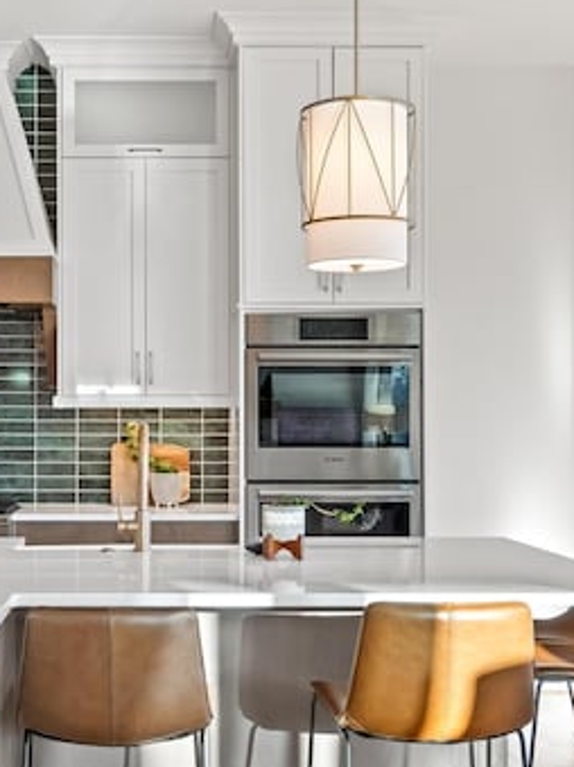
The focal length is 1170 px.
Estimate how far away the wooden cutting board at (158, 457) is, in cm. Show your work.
Edge pixels: (109, 474), (190, 474)
Real size: about 36.3 cm
Apparent size = 190 - 109 = 81 px
Depth = focal length * real size / apparent size = 1170 * 36.3 / 81 = 524.3 cm
